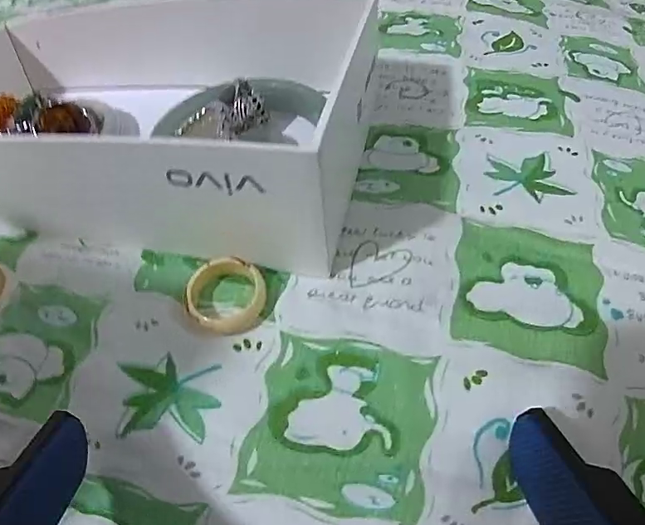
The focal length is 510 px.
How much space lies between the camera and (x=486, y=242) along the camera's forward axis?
147mm

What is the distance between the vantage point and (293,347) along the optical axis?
0.428 feet

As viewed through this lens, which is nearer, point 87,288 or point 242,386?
point 242,386

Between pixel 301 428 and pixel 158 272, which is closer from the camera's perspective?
pixel 301 428

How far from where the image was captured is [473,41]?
22.0 centimetres

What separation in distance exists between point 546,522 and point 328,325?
0.243 feet

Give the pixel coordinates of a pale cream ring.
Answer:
(226, 294)

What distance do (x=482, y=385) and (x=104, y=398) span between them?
98 mm

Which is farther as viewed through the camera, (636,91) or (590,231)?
(636,91)

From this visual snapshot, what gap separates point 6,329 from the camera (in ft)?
0.456

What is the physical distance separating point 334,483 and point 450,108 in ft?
0.476

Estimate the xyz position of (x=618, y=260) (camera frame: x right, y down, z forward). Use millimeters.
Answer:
(91, -1, 138)

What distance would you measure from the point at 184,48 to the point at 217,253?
0.104m

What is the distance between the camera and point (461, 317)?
0.432ft

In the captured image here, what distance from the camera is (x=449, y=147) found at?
0.175 metres

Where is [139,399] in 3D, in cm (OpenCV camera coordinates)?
(-4.7, 3.5, 12.3)

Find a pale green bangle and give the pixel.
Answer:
(242, 118)

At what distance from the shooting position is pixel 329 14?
17.2 centimetres

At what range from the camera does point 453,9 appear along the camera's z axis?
24.1 centimetres
